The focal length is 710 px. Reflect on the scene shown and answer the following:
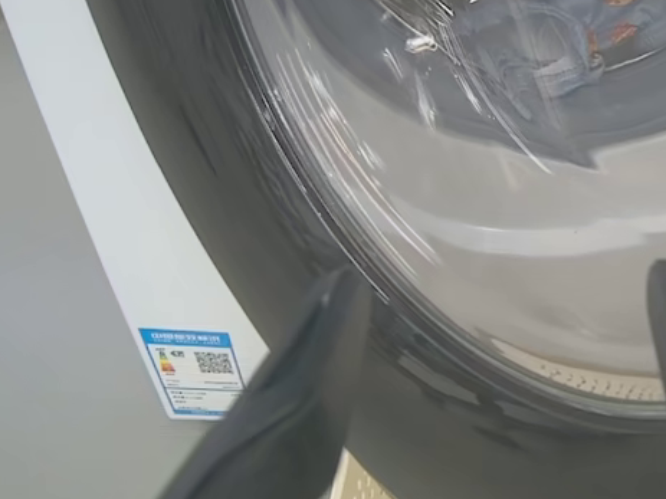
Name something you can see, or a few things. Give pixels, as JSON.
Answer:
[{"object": "clothes", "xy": [557, 36]}]

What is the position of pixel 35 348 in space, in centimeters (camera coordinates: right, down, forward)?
(-25.9, 8.5, 74.0)

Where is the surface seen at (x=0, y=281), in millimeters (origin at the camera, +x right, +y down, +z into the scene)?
(-317, 26, 807)

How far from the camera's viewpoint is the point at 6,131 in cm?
99.5

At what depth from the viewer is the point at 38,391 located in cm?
70.3

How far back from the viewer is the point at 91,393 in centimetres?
69.5

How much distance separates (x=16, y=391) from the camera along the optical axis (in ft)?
2.316

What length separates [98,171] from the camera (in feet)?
1.560

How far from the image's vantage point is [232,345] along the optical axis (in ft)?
1.866

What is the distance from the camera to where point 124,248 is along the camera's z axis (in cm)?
51.6

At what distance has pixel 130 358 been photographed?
2.347 ft
